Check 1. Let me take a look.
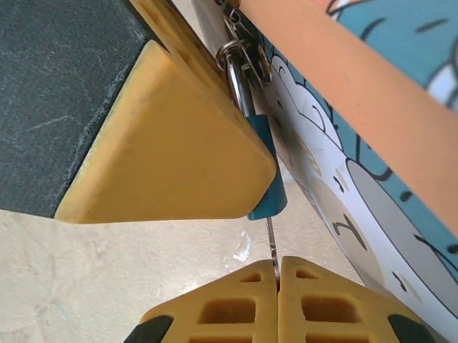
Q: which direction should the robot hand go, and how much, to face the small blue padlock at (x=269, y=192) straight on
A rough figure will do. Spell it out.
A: left zero inches / up one inch
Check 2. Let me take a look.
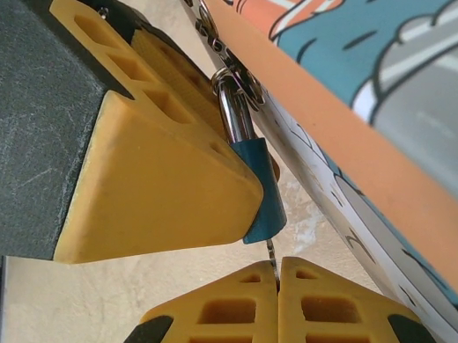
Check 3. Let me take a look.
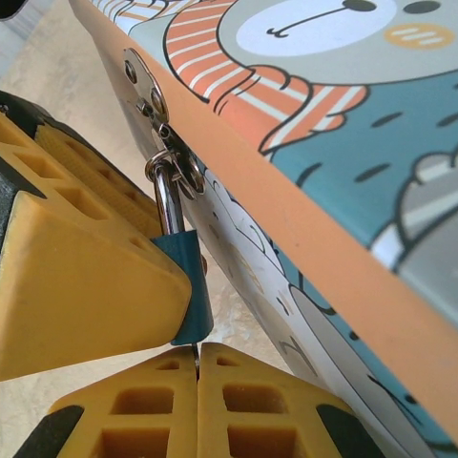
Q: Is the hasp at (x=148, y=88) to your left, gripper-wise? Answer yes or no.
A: yes
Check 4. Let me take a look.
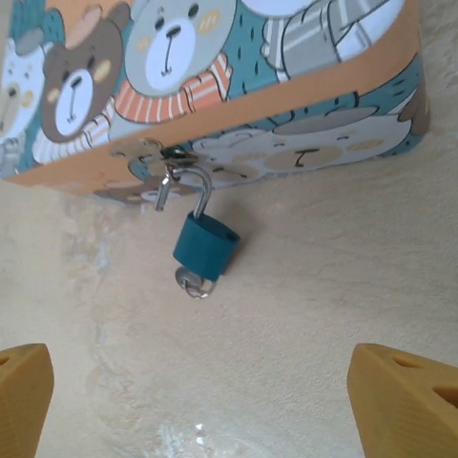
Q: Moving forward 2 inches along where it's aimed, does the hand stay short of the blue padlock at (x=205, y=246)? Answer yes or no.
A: yes
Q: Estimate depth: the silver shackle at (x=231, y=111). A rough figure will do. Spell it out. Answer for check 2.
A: four inches
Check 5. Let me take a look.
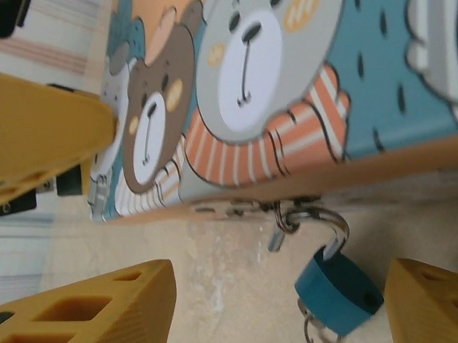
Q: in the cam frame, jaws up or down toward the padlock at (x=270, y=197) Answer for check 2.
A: up
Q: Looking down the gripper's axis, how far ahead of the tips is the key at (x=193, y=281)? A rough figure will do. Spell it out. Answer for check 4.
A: three inches
